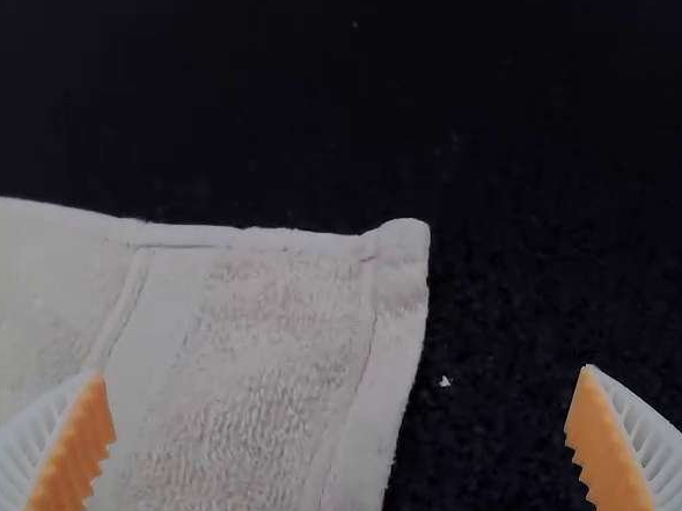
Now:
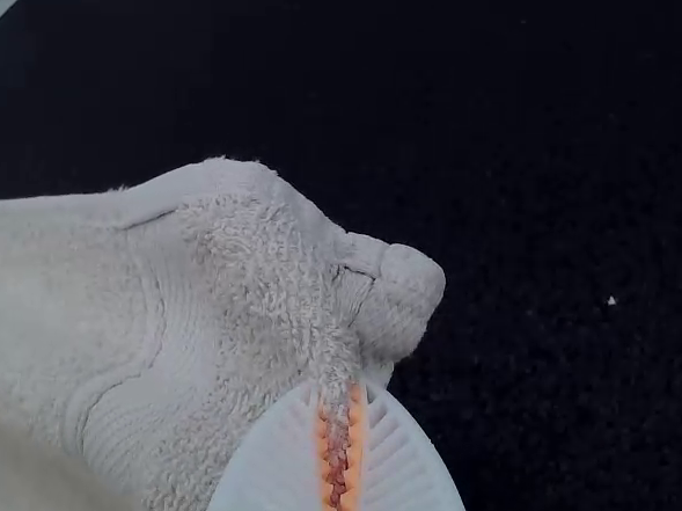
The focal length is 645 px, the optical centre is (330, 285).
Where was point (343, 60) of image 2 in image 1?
[141, 79]
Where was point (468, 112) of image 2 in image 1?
[273, 139]
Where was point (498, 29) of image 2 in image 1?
[321, 38]
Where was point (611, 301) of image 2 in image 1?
[445, 382]
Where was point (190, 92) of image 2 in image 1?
out of view
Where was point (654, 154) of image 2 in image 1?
[507, 188]
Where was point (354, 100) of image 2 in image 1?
[146, 126]
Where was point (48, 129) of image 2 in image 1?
out of view
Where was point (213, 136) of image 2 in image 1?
out of view
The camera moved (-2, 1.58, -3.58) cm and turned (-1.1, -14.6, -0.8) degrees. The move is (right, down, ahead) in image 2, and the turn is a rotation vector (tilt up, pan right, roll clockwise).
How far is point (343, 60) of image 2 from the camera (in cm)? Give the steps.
Same point in image 1: (141, 79)
Lens distortion: too large to triangulate
Depth by eye ≈ 28.9 cm
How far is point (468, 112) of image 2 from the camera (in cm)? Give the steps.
Same point in image 1: (273, 139)
Lens distortion: too large to triangulate
Depth by eye ≈ 24.0 cm
